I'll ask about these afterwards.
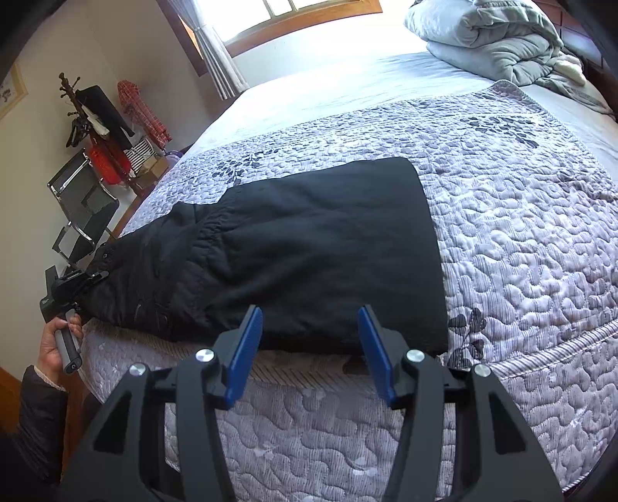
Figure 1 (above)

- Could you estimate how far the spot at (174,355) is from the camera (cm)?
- 25.0 cm
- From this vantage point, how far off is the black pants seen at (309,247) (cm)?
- 19.8 cm
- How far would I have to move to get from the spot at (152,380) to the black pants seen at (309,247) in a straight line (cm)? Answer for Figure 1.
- 15.6 cm
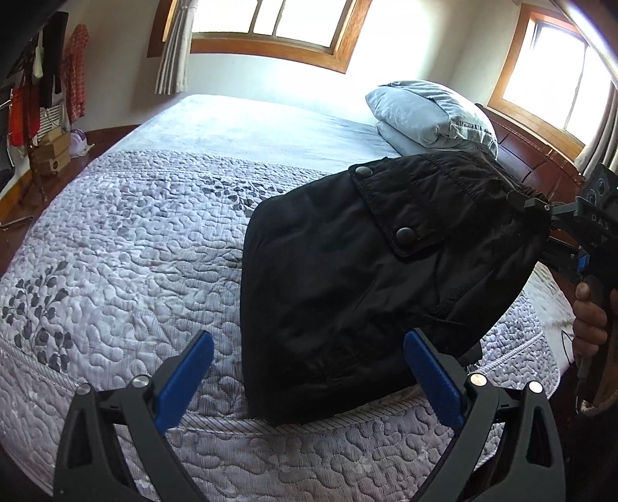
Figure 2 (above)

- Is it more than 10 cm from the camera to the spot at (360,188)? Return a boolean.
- true
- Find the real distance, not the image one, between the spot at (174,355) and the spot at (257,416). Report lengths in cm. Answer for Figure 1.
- 14.5 cm
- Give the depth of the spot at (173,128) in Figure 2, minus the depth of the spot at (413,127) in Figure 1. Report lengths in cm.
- 27.5 cm
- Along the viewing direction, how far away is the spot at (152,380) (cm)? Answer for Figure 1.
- 6.0 cm
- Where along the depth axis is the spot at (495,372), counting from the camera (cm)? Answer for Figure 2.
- 30.8 cm
